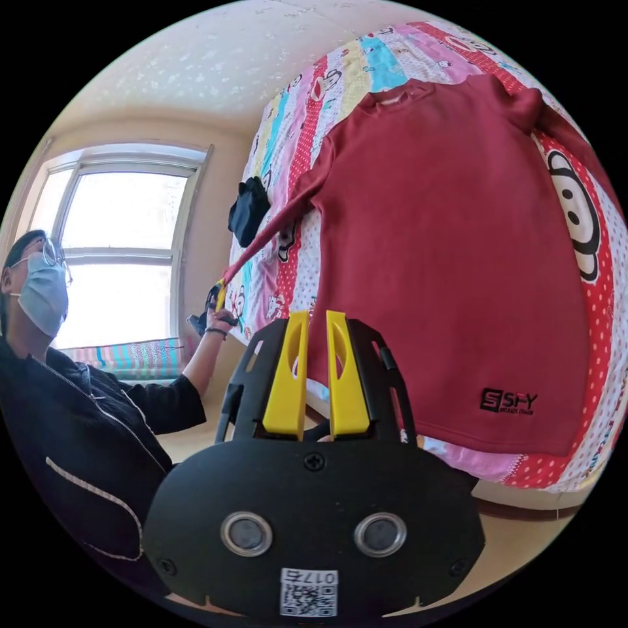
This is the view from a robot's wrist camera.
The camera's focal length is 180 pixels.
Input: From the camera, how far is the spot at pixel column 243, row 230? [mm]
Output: 653
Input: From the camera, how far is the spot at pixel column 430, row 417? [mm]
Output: 186
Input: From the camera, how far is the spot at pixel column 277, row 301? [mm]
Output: 512
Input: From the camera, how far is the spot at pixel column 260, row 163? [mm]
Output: 687
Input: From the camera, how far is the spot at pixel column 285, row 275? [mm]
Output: 488
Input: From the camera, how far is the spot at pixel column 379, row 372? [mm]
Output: 78
